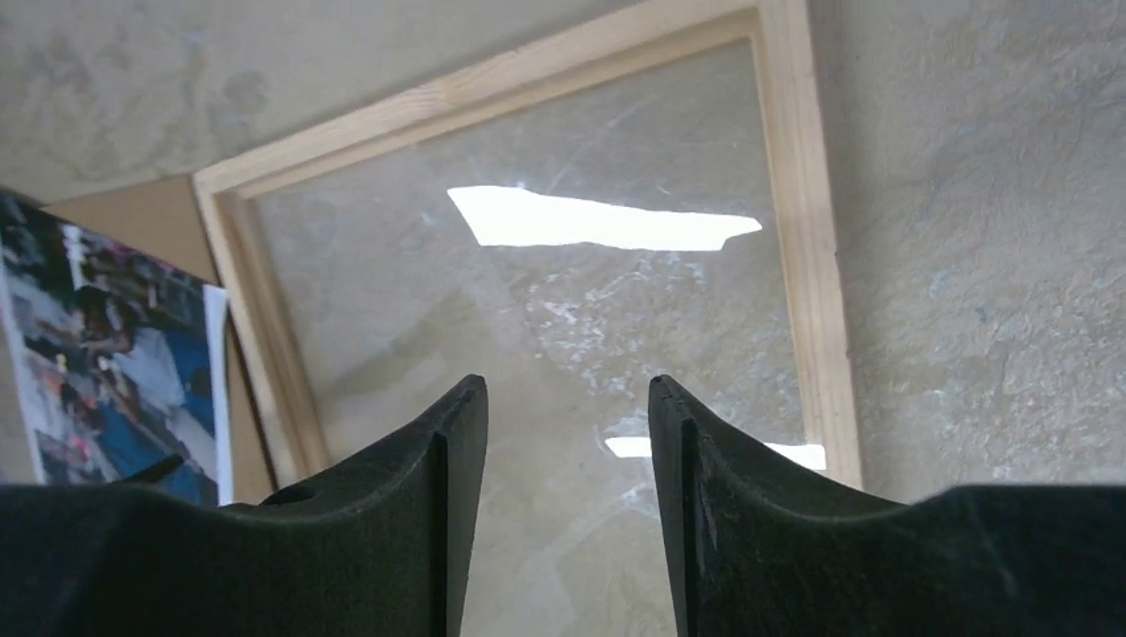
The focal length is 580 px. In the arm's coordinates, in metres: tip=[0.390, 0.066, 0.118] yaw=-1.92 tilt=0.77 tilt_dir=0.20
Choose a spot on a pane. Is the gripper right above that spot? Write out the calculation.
Pane: at (572, 319)
Where the gripper would land: (688, 304)
Offset right in the image ~ -0.054 m
Offset up in the image ~ -0.012 m
Image right, in the arm's axes = (cos(yaw), sin(yaw)) = (cos(-1.92), sin(-1.92)) = (-0.342, -0.940)
Image up, in the arm's axes = (-sin(yaw), cos(yaw)) = (0.940, -0.342)
Move = offset right * image right + offset up * image up = -0.054 * (-0.342, -0.940) + (-0.012) * (0.940, -0.342) = (0.007, 0.055) m
Goal = tip + move = (0.390, 0.066) + (0.007, 0.055) = (0.397, 0.121) m
Distance to move = sqrt(0.007**2 + 0.055**2) = 0.055 m
Lined up (within 0.02 m)? 0.055 >= 0.02, so no
